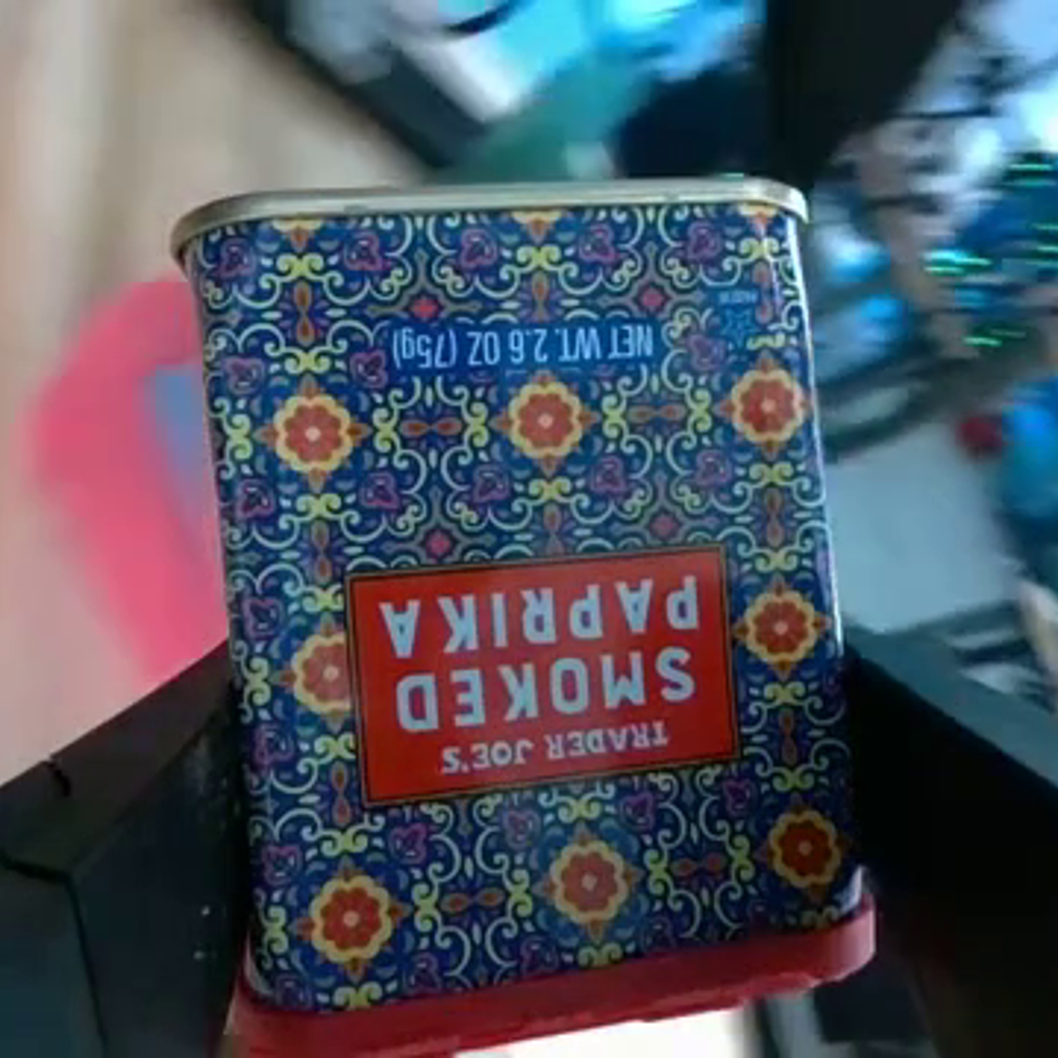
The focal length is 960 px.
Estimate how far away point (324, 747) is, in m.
0.09
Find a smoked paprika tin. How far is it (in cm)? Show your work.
Pixel: (539, 650)
Opposite edges: (231, 625), (831, 573)
Apparent span = √((831 - 231)² + (625 - 573)²) = 602 px
True span ≈ 5.8 cm
Depth = focal length · true span / apparent span = 960 · 5.8 / 602 = 9.2 cm
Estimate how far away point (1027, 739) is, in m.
0.08
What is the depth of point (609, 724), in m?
0.09
